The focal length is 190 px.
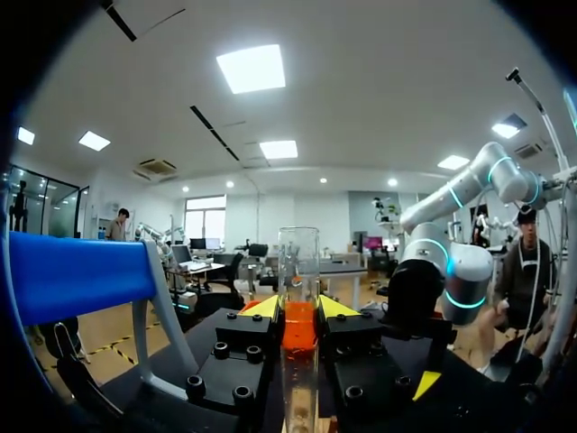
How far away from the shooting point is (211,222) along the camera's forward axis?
550.1 centimetres

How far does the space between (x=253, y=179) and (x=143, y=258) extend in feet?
14.737

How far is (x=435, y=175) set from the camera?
3837mm

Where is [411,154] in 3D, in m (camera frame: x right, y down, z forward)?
(2.222, -1.403, 3.102)

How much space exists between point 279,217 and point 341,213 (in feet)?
5.674

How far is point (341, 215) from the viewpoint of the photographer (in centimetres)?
532.1

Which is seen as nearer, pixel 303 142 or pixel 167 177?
pixel 303 142

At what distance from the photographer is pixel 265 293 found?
3.452m

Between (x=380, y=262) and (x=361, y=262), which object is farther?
(x=361, y=262)

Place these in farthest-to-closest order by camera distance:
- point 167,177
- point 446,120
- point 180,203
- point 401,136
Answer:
point 180,203 → point 167,177 → point 401,136 → point 446,120

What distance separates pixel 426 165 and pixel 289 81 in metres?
3.516

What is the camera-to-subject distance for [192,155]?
9.918ft

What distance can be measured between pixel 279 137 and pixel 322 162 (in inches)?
52.12

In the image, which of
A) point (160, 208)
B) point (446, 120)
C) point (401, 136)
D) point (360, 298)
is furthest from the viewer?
point (160, 208)

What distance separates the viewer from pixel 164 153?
2705 mm

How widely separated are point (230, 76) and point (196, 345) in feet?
6.757

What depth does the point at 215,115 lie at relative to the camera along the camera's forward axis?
2040 mm

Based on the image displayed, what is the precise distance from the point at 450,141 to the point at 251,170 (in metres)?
4.022

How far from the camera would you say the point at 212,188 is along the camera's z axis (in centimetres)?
484.9

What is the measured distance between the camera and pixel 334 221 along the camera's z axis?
5308 millimetres

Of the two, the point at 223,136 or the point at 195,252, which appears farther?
the point at 195,252

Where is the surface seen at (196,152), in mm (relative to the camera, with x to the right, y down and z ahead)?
(-1841, -1337, 2916)

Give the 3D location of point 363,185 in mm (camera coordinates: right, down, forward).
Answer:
(1788, -1113, 4950)
